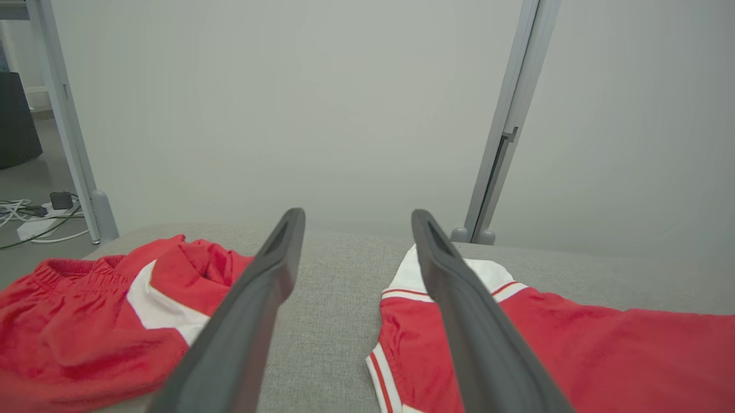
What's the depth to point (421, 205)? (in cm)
69.6 centimetres
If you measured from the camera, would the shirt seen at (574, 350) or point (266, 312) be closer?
point (266, 312)
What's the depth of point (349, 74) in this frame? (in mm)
591 millimetres
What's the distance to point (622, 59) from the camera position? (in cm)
54.9 centimetres
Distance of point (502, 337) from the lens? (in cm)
6.1 centimetres
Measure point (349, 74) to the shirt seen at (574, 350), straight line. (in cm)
57.4 centimetres
